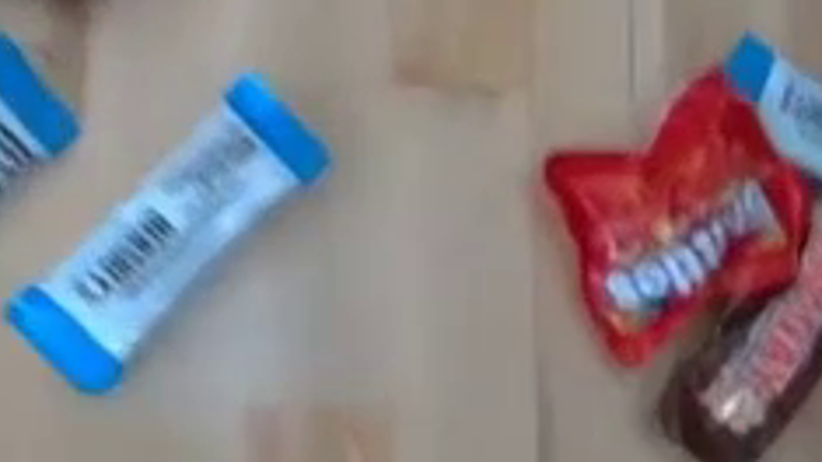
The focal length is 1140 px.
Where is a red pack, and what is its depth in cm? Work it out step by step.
Position in the image: (683, 211)
Opposite edges: (581, 266), (786, 161)
Apparent size = sqrt((786 - 581)^2 + (266 - 161)^2) = 230 px
Actual size ≈ 7.2 cm
Distance = focal length * actual size / apparent size = 1140 * 7.2 / 230 = 35.7 cm
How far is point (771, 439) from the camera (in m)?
0.340
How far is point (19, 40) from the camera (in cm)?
31.0
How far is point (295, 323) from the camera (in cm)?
32.4
